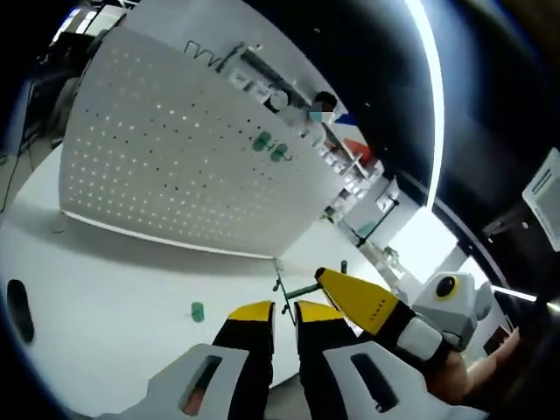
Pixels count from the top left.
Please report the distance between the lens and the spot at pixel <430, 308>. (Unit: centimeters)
11.5 cm.
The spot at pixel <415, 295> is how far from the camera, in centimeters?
350.9 cm.
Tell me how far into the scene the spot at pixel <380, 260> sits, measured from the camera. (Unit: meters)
2.911 m.
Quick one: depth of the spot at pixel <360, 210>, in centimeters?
516.4 cm.
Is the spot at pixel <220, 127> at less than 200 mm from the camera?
No.
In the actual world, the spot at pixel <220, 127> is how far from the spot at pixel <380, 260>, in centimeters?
334.7 cm.
